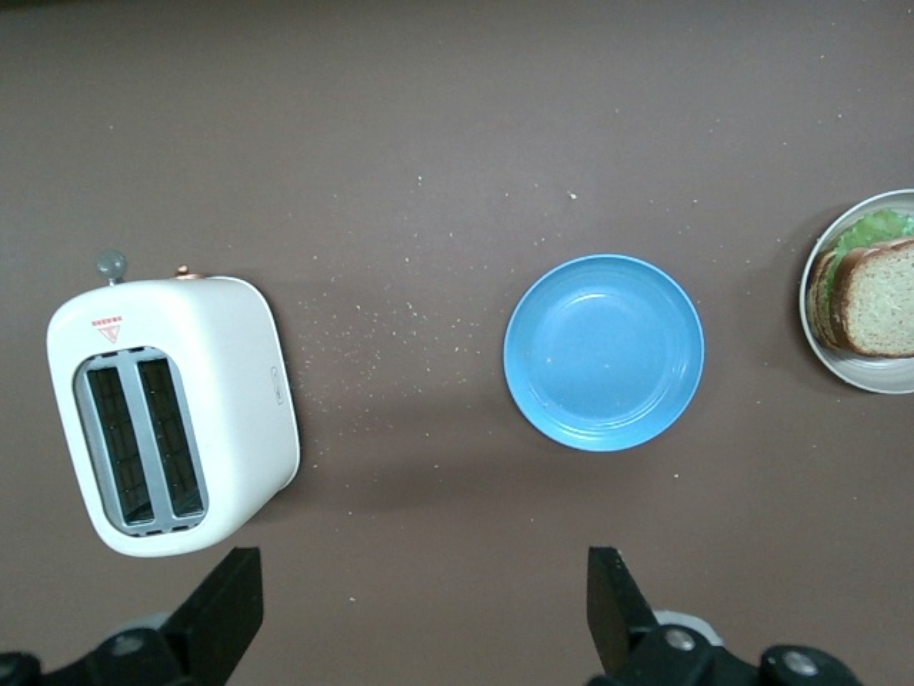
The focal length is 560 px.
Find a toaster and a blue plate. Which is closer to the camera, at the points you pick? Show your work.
Toaster: pixel (169, 379), depth ≈ 45.9 cm
Blue plate: pixel (604, 342), depth ≈ 56.5 cm
Comparison: 45.9 < 56.5
Closer to the camera: toaster
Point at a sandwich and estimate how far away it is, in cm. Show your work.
Location: (861, 279)
Edge pixels: (859, 219), (859, 355)
Apparent size = 355 - 219 = 136 px
True size ≈ 12.8 cm
Distance = focal length · true size / apparent size = 560 · 12.8 / 136 = 52.7 cm
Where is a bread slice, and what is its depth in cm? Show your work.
Location: (871, 307)
Edge pixels: (871, 246), (871, 356)
Apparent size = 356 - 246 = 110 px
True size ≈ 10.1 cm
Distance = focal length · true size / apparent size = 560 · 10.1 / 110 = 51.4 cm
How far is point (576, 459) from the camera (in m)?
0.589
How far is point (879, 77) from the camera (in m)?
0.533
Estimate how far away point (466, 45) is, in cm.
54.0
